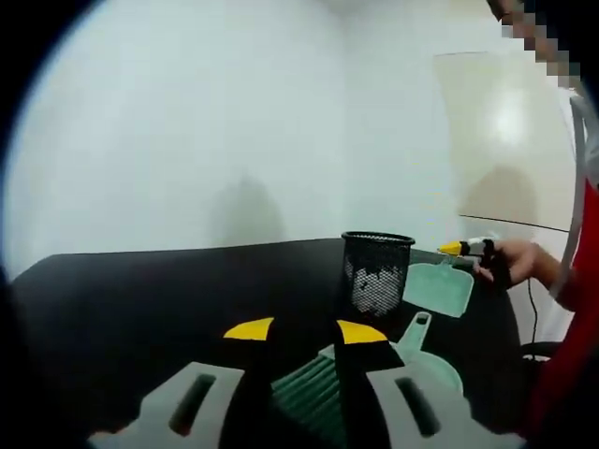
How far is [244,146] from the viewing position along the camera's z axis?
0.60m

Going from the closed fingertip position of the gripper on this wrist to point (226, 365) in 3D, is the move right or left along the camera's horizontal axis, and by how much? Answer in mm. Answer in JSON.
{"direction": "left", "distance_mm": 28}

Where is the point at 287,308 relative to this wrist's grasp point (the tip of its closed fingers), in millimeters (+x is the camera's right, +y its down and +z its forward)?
(-21, 48, 113)

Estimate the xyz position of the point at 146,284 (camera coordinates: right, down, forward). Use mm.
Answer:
(-260, 88, 234)

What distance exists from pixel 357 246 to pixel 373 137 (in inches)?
30.56

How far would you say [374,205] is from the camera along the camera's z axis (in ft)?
2.73

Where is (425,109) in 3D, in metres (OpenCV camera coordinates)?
(0.489, -0.497, 0.596)

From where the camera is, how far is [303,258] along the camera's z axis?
20.13 inches

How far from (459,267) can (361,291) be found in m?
0.43

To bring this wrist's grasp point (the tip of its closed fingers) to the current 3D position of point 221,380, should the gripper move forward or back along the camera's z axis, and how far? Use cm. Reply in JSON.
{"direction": "back", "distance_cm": 7.5}

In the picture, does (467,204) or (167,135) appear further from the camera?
(467,204)

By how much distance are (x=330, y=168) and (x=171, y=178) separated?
2.157 feet

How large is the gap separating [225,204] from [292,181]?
0.28m

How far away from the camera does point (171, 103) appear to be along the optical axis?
0.40 m

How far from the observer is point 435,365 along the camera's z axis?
107 millimetres

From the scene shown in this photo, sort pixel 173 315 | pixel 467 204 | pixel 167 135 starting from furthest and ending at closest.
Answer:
pixel 467 204 → pixel 167 135 → pixel 173 315

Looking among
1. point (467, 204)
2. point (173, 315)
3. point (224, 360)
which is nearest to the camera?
point (224, 360)

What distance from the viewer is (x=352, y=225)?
3.044 ft

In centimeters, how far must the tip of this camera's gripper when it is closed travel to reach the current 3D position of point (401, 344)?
10.8

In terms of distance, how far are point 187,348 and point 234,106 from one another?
0.68 metres

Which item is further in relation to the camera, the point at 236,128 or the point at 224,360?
the point at 236,128

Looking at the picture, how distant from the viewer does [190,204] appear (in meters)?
0.51

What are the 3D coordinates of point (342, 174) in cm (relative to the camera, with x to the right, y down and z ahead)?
(17.1, -27.0, 92.2)

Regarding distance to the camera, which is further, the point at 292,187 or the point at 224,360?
the point at 292,187

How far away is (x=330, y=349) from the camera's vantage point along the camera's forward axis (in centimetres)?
15.2

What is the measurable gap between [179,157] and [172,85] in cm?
25.3

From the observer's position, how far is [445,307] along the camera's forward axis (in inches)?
8.41
